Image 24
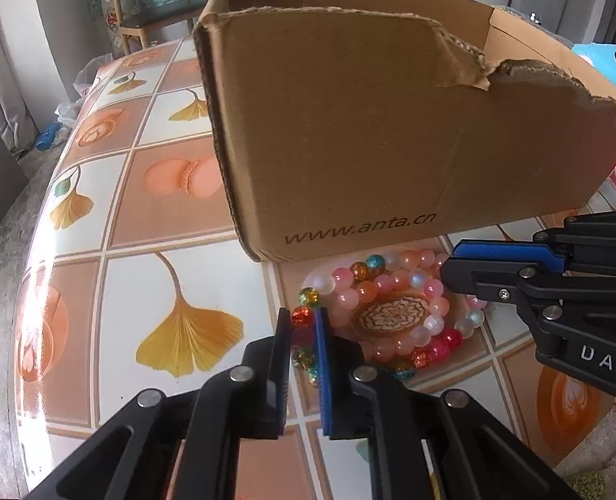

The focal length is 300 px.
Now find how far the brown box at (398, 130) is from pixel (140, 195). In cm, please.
Roughly 16.0 centimetres.
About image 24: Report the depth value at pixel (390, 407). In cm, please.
About 6.3 centimetres from the camera.
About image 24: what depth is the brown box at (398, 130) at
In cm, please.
The brown box at (398, 130) sits about 8.2 centimetres away.
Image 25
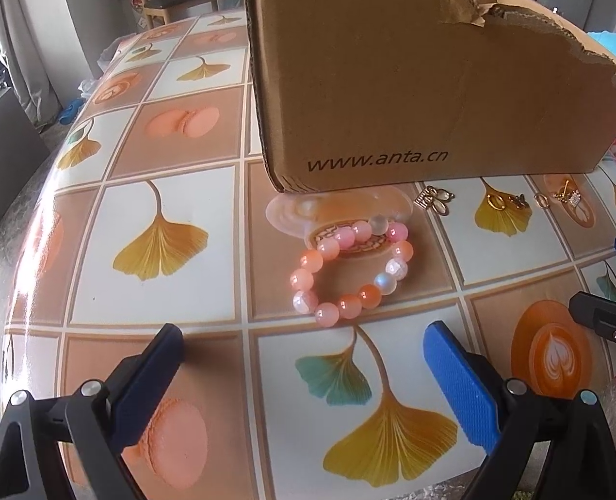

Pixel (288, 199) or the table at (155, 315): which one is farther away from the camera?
Pixel (288, 199), by depth.
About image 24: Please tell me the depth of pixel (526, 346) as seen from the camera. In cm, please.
It's about 12.3 centimetres away.
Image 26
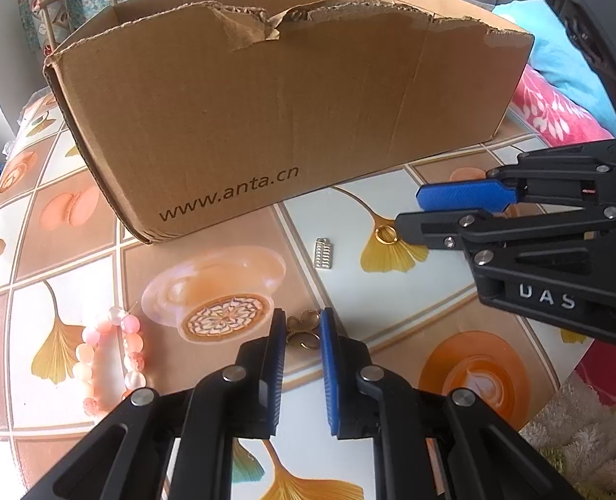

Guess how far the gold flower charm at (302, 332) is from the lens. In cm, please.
It's roughly 12.9 centimetres from the lens.
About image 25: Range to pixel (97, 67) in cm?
98.4 centimetres.
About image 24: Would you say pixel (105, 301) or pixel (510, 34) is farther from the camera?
Pixel (510, 34), by depth.
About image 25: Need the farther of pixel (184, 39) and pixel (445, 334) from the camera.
Pixel (184, 39) is the farther one.
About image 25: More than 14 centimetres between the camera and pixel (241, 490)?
no
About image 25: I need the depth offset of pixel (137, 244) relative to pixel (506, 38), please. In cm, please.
Around 6.0 centimetres deeper.
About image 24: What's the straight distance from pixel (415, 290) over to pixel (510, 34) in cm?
~30.9 centimetres
